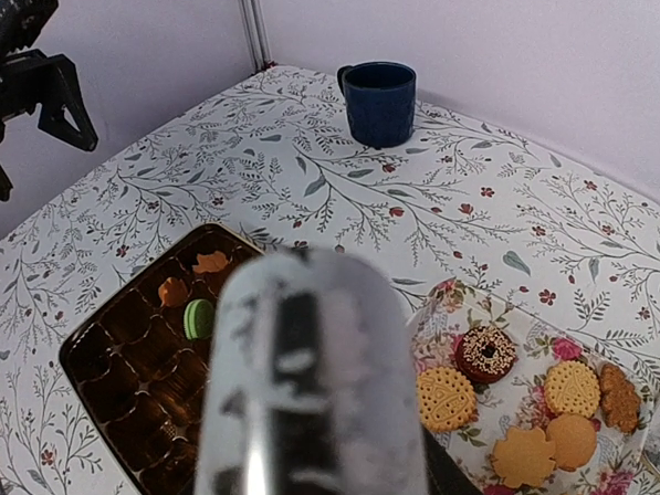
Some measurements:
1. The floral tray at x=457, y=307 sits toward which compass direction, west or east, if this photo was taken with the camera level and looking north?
East.
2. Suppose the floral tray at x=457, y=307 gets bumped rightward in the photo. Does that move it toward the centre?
No.
